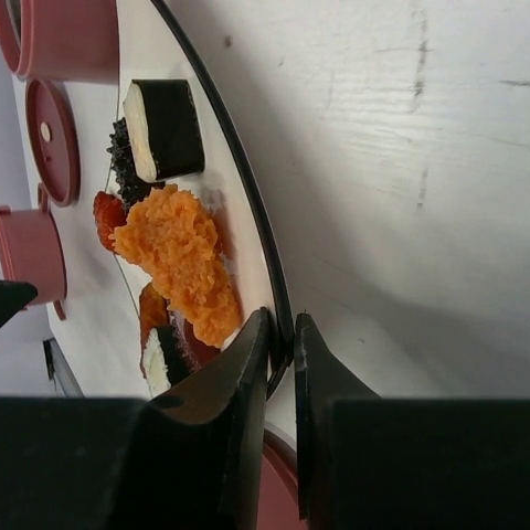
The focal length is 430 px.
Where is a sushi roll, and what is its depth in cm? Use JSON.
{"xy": [160, 109], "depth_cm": 17.8}
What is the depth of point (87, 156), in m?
0.42
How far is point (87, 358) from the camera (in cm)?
60.6
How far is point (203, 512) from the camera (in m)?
0.06
